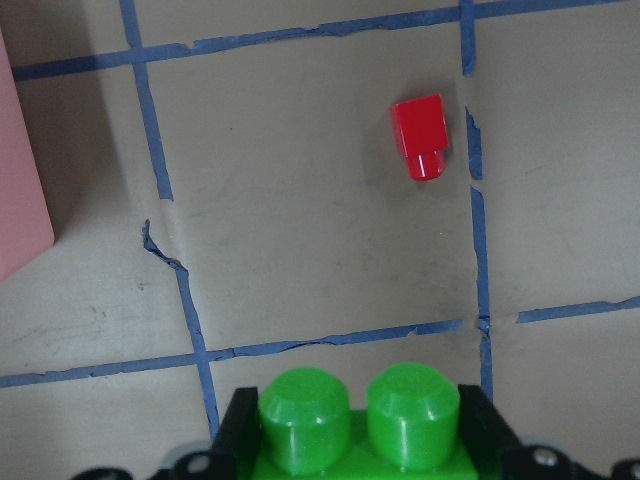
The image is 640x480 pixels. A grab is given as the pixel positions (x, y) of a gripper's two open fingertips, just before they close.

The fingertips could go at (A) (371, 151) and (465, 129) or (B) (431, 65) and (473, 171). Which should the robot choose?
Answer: A

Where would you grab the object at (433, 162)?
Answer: [[382, 148], [453, 130]]

